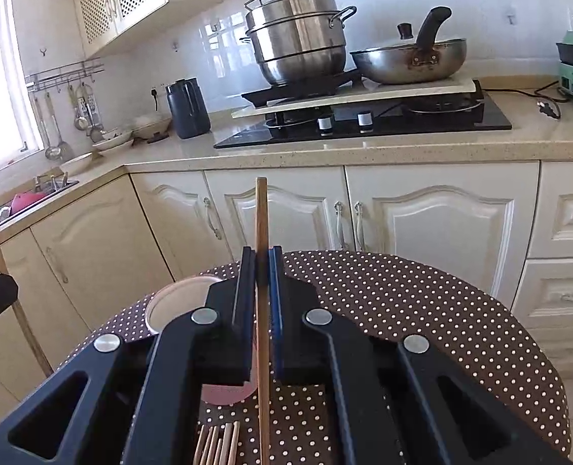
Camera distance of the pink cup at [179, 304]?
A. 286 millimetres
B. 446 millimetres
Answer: A
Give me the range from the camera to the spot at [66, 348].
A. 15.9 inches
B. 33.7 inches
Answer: B
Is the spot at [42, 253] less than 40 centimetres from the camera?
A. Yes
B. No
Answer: B
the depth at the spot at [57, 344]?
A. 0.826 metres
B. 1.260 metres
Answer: A
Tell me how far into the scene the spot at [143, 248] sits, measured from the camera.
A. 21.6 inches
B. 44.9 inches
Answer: B
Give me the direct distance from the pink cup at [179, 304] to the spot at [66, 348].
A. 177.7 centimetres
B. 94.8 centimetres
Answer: B
